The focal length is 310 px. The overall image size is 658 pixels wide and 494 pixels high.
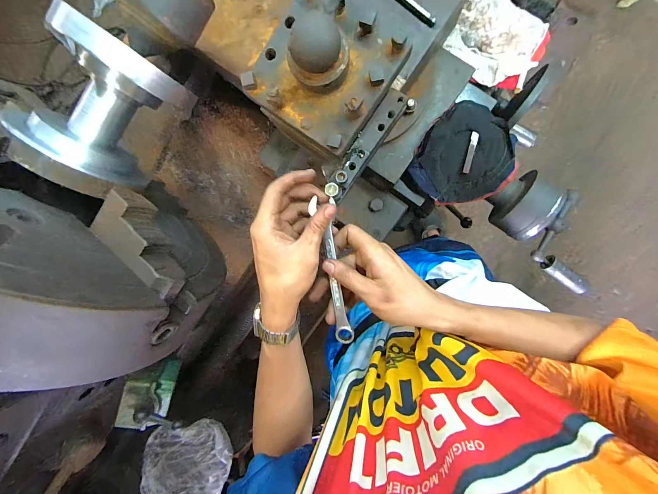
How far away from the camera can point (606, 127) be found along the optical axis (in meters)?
1.234

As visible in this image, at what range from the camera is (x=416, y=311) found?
306 mm

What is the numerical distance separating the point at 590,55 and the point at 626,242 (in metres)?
0.763

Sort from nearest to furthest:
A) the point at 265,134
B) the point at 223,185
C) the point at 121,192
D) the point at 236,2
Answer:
the point at 121,192 < the point at 236,2 < the point at 265,134 < the point at 223,185

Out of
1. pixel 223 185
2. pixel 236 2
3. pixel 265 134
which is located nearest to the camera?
pixel 236 2

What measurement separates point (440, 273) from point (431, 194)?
142 millimetres

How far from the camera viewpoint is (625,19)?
1197 millimetres

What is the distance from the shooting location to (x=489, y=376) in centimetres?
27.1

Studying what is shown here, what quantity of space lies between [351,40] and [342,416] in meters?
0.405

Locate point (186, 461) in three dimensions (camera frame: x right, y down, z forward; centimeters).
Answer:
(-33.6, 50.4, 73.6)

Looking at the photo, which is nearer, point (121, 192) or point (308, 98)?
point (308, 98)

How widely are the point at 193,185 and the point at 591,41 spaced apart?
62.29 inches

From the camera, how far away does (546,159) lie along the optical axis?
135.9 centimetres

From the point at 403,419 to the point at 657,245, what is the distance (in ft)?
5.075

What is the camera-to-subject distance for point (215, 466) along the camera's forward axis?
724 mm

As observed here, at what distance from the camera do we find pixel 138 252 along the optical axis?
1.204 feet

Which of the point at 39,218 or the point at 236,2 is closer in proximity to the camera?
the point at 39,218

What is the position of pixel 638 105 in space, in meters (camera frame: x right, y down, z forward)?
(1.181, -0.537, 1.192)

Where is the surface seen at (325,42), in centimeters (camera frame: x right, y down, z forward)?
(-0.3, -18.8, 28.7)

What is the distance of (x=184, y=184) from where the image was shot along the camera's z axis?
2.515 feet

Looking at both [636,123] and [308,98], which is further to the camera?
[636,123]

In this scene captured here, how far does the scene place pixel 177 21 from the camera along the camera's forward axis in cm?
38.6

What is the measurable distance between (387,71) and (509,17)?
34.5cm
